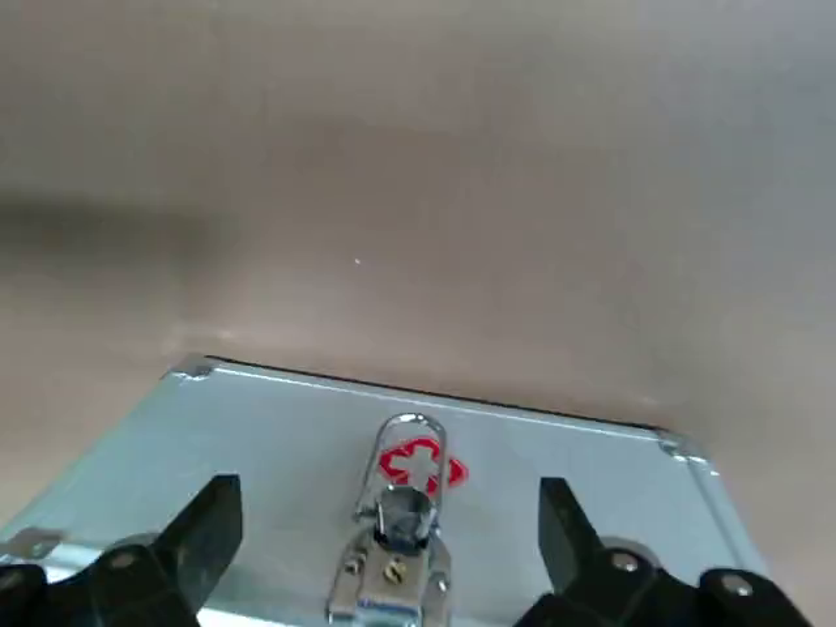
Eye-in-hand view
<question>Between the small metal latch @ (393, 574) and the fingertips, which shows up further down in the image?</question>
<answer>the small metal latch @ (393, 574)</answer>
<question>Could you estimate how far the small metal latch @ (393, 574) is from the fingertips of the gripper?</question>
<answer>approximately 0.027 metres</answer>
